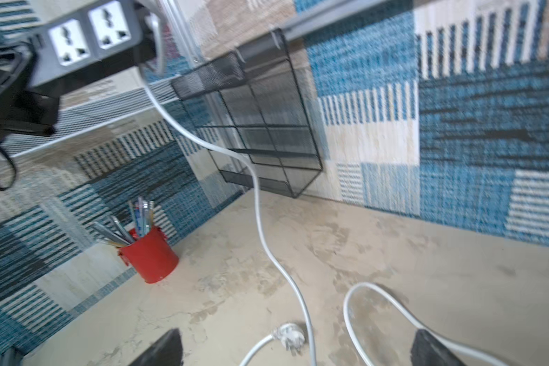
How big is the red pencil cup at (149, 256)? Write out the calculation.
Physical span ≈ 11.2 cm
Opposite edges: (138, 239), (163, 278)
Span in pixels = sqrt((163 - 138)^2 + (278 - 239)^2) = 46 px
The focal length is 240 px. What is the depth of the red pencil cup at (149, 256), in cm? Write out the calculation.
Distance from the camera = focal length * physical span / span in pixels = 240 * 11.2 / 46 = 58.4 cm
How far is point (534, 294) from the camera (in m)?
0.320
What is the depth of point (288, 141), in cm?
66.9
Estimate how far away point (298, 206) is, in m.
0.684
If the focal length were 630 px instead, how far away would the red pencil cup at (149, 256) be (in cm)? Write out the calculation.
Distance from the camera = focal length * physical span / span in pixels = 630 * 11.2 / 46 = 153.4 cm
